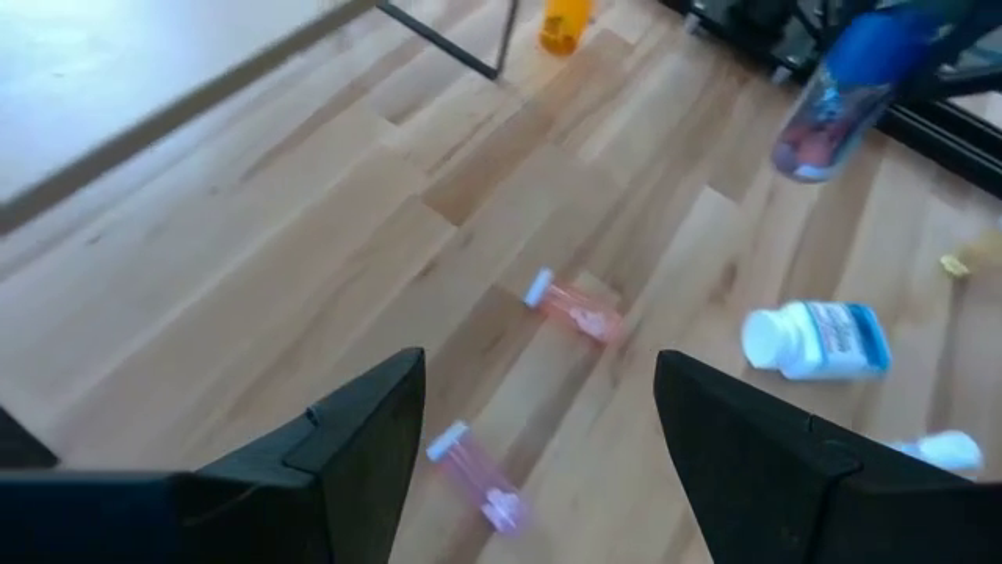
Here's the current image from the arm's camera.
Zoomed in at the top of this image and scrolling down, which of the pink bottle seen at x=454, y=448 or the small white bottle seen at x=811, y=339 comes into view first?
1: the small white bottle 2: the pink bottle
1
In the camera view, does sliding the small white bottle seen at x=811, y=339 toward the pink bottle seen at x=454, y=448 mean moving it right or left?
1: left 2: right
1
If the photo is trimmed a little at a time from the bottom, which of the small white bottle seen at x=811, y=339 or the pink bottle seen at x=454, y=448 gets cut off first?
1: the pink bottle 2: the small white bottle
1
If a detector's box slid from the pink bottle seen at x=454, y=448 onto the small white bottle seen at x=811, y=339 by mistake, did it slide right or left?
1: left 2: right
2
